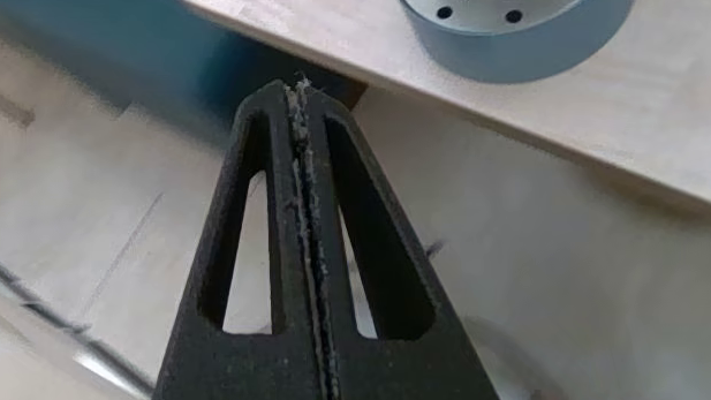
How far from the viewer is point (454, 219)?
122.8 centimetres

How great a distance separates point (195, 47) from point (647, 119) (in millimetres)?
640

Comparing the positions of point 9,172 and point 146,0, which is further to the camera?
point 9,172

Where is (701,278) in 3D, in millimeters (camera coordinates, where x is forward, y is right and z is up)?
(1089, 448, -101)

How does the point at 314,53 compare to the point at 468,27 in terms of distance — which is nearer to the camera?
the point at 468,27

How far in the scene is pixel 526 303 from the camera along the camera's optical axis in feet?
3.756

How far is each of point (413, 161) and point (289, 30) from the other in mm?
827

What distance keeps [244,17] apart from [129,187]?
102.0cm

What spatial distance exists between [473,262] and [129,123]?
2.453 feet

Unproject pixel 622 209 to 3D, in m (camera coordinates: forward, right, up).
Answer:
(1.152, 0.374, -0.010)

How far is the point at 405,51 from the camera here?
43.7 centimetres

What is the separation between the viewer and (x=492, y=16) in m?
0.375

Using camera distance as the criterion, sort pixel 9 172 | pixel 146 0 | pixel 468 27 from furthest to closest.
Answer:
1. pixel 9 172
2. pixel 146 0
3. pixel 468 27

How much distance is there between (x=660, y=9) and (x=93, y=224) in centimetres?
123.6

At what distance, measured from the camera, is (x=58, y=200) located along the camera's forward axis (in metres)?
1.488

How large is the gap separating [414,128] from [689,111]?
0.936 metres

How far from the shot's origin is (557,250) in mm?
1160

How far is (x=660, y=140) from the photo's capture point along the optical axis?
0.377 metres

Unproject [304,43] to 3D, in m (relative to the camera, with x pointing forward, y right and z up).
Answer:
(0.463, -0.033, 0.098)

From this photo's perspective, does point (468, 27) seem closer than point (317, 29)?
Yes

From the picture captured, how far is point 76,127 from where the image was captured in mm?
1543

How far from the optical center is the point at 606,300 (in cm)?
111.6

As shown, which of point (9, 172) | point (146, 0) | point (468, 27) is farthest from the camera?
point (9, 172)
